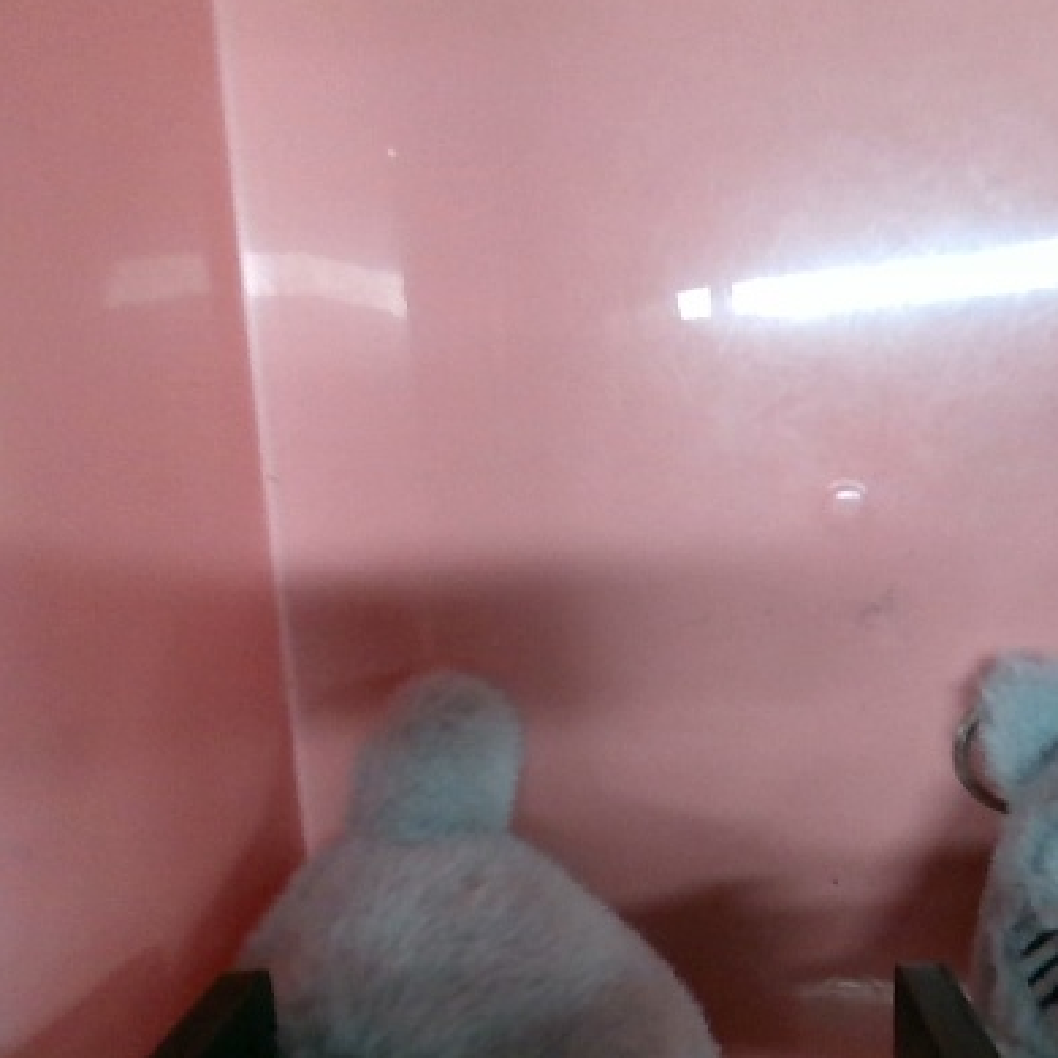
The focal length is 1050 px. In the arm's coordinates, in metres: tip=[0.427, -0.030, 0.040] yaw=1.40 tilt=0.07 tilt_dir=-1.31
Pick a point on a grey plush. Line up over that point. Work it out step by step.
Grey plush: pixel (489, 1037)
Going straight down, the gripper lands at: (585, 988)
Gap right in the picture ≈ -0.010 m
Gap up in the picture ≈ 0.004 m
Picture right, in the arm's axes = (cos(yaw), sin(yaw)) = (cos(1.40), sin(1.40)) = (0.170, 0.985)
Picture up, in the arm's axes = (-sin(yaw), cos(yaw)) = (-0.985, 0.170)
Move = gap right × picture right + gap up × picture up = -0.010 × (0.170, 0.985) + 0.004 × (-0.985, 0.170) = (-0.006, -0.009) m
New position = tip + move = (0.427, -0.030) + (-0.006, -0.009) = (0.421, -0.039) m
Distance to move = √((-0.006)² + (-0.009)²) = 0.011 m
Lined up before the move (within 0.02 m)? 0.011 < 0.02, so yes
